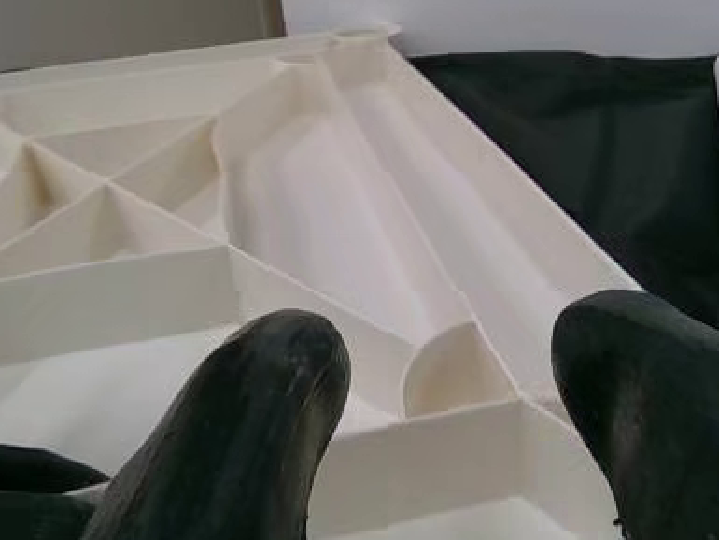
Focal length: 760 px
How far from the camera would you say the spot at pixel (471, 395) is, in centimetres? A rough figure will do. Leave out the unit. 20
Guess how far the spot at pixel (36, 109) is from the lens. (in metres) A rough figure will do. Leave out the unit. 0.49
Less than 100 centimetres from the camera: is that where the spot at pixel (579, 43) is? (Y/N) Y
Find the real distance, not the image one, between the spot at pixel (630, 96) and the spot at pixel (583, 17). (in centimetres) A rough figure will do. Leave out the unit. 9
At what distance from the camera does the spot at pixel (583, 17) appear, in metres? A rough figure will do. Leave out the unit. 0.50
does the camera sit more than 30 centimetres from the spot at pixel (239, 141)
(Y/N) Y
